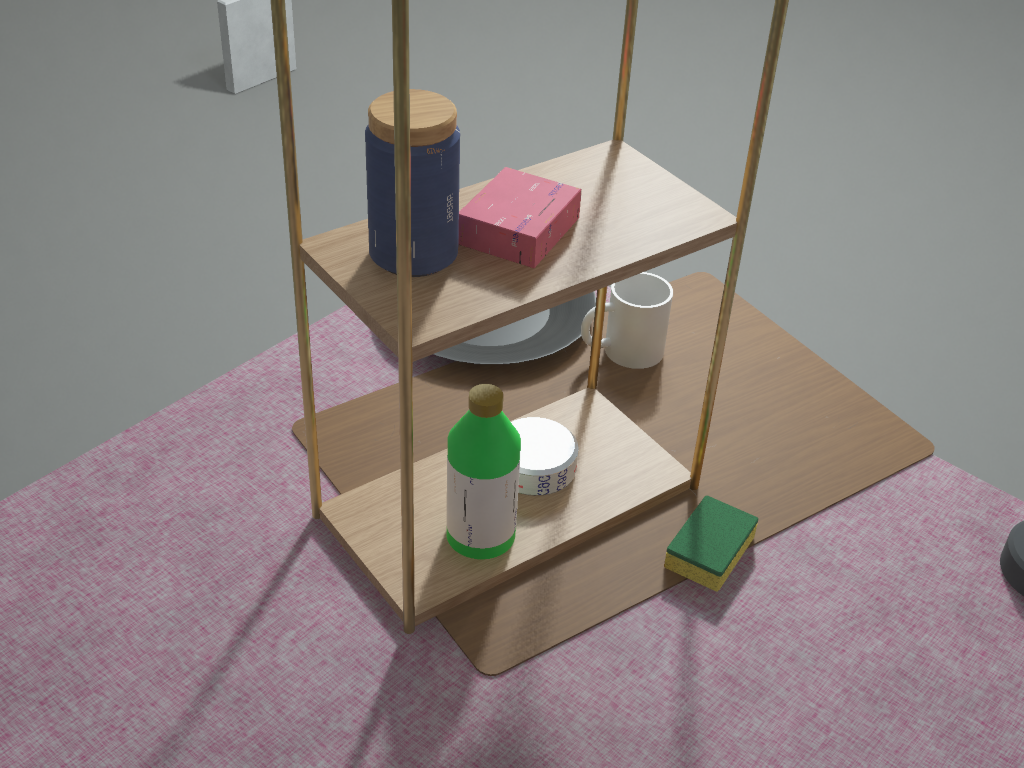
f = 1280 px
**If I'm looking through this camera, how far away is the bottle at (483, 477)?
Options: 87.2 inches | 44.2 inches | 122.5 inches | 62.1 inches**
44.2 inches

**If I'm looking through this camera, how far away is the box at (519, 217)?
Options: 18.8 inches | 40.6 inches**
40.6 inches

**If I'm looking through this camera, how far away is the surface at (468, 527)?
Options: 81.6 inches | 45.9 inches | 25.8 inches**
45.9 inches

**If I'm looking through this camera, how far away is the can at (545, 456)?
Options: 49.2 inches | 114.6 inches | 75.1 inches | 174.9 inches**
49.2 inches

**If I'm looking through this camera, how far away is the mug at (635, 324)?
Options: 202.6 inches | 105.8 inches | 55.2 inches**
55.2 inches

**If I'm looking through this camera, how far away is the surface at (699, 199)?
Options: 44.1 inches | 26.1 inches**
44.1 inches

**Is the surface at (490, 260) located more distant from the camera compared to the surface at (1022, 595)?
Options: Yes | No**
No

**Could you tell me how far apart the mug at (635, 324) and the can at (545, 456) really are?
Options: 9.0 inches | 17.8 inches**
9.0 inches

